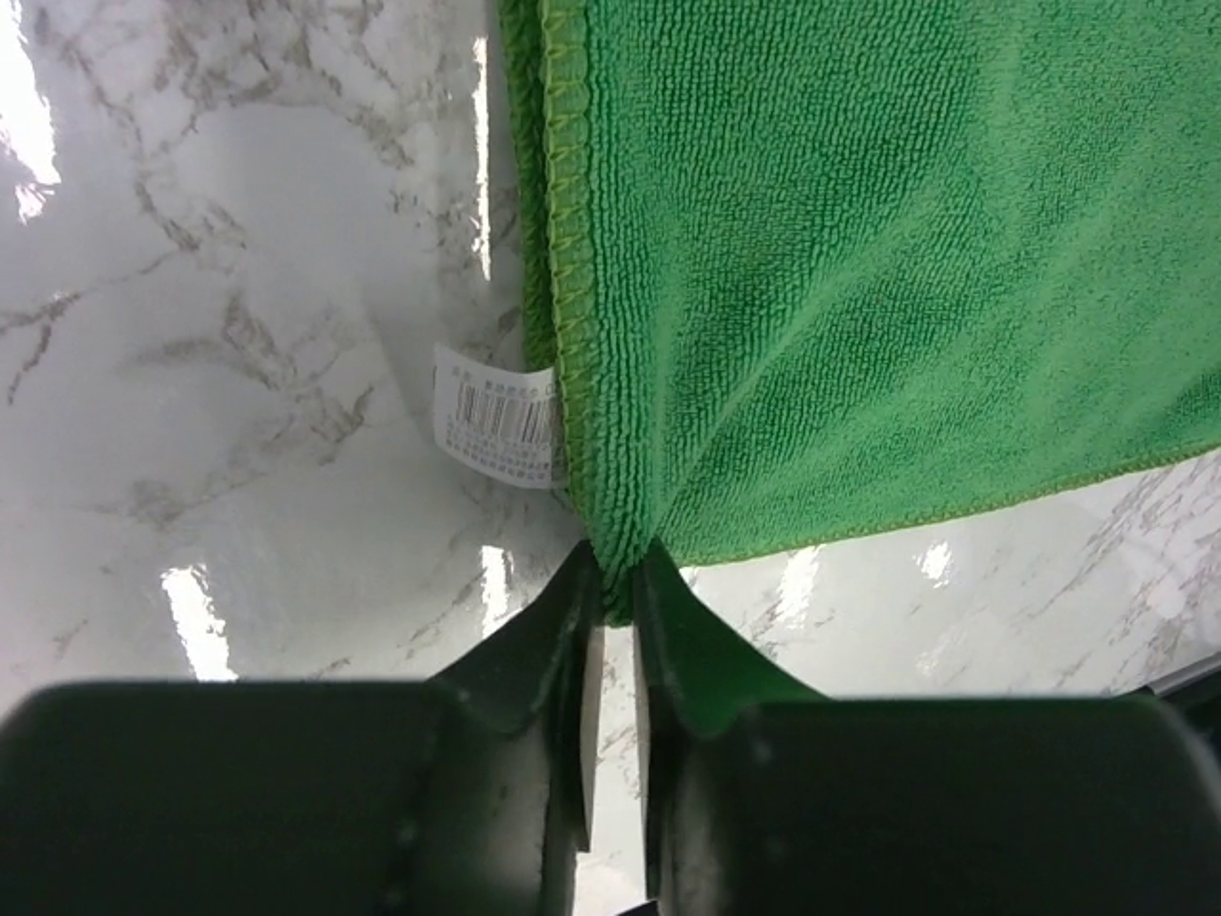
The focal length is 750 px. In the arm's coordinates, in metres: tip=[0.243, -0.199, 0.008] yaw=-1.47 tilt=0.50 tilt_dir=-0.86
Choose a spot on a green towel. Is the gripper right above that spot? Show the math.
Green towel: at (874, 258)
Where the gripper would land: (613, 554)
Gap right in the image ≈ 0.047 m
Gap up in the image ≈ 0.056 m
Image right, in the arm's axes = (cos(yaw), sin(yaw)) = (cos(-1.47), sin(-1.47)) = (0.101, -0.995)
Image up, in the arm's axes = (-sin(yaw), cos(yaw)) = (0.995, 0.101)
Move = gap right × image right + gap up × image up = 0.047 × (0.101, -0.995) + 0.056 × (0.995, 0.101) = (0.060, -0.041) m
New position = tip + move = (0.243, -0.199) + (0.060, -0.041) = (0.303, -0.240) m
Length of the move = √(0.060² + (-0.041)²) = 0.073 m
Lined up (within 0.02 m)? 0.073 ≥ 0.02, so no
